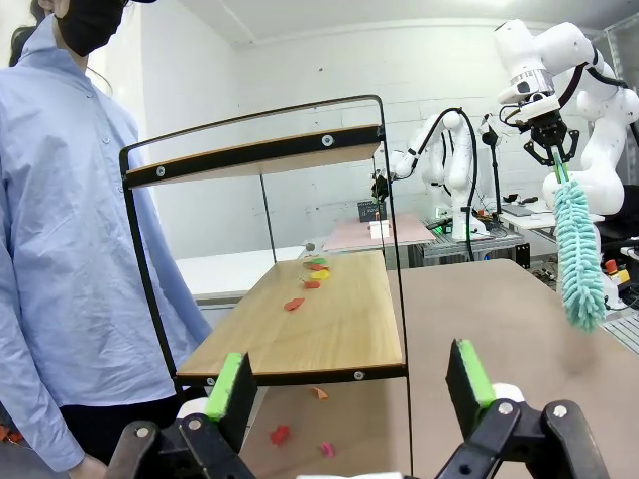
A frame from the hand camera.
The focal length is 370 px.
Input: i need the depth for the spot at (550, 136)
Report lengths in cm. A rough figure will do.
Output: around 60 cm
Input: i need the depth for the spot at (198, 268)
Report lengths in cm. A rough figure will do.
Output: around 148 cm
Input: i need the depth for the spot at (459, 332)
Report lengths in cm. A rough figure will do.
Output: around 63 cm
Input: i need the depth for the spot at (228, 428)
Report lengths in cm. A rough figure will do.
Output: around 11 cm
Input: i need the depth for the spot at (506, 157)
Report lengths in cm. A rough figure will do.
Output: around 336 cm
